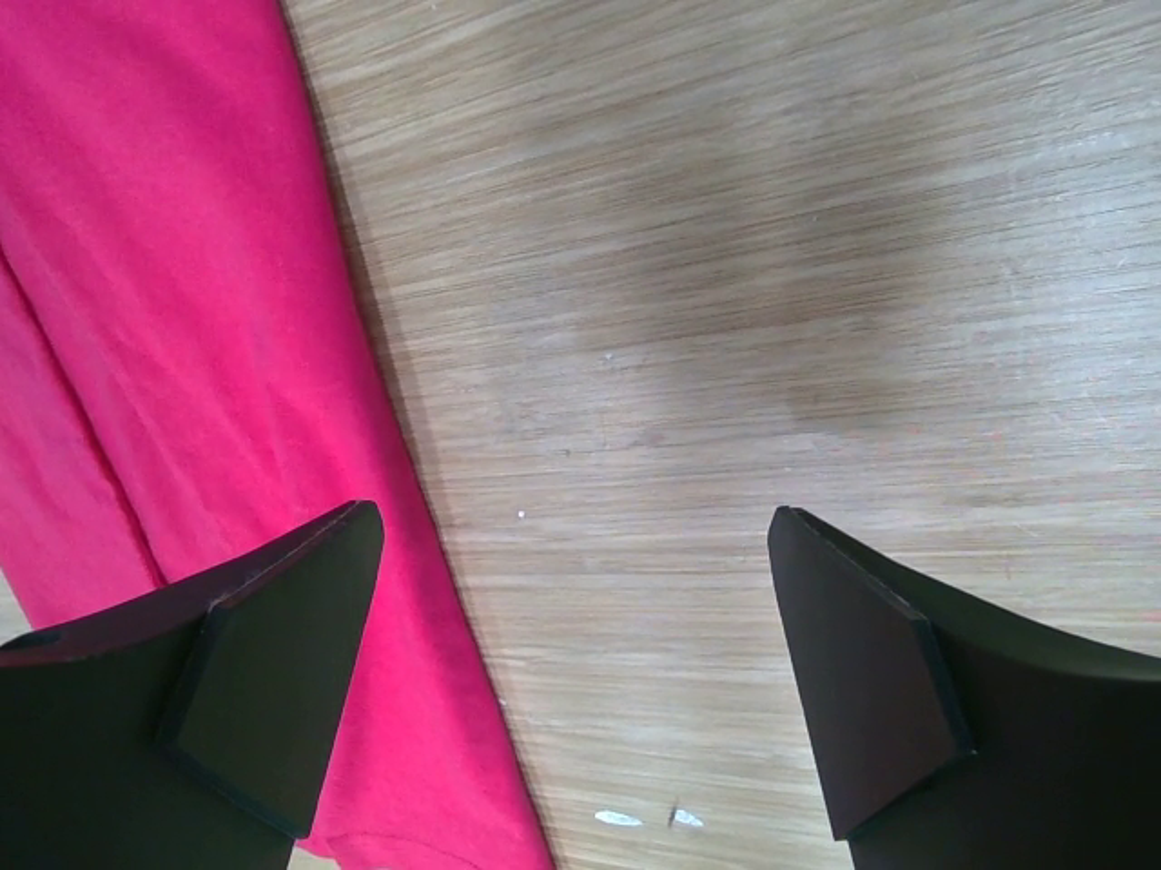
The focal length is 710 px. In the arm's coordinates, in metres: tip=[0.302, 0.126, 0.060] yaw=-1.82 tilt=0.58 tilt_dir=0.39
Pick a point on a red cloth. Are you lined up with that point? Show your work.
Red cloth: pixel (191, 388)
Going straight down, the gripper lands at: (637, 436)
Gap right in the image ≈ -0.153 m
Gap up in the image ≈ -0.005 m, ignoring height (the point only appears above the landing spot because of the viewpoint)
Image right, in the arm's axes = (cos(yaw), sin(yaw)) = (cos(-1.82), sin(-1.82)) = (-0.247, -0.969)
Image up, in the arm's axes = (-sin(yaw), cos(yaw)) = (0.969, -0.247)
Move = gap right × image right + gap up × image up = -0.153 × (-0.247, -0.969) + (-0.005) × (0.969, -0.247) = (0.033, 0.149) m
New position = tip + move = (0.302, 0.126) + (0.033, 0.149) = (0.335, 0.275) m
Distance to move = √(0.033² + 0.149²) = 0.153 m
Lined up (within 0.02 m)? 0.153 ≥ 0.02, so no
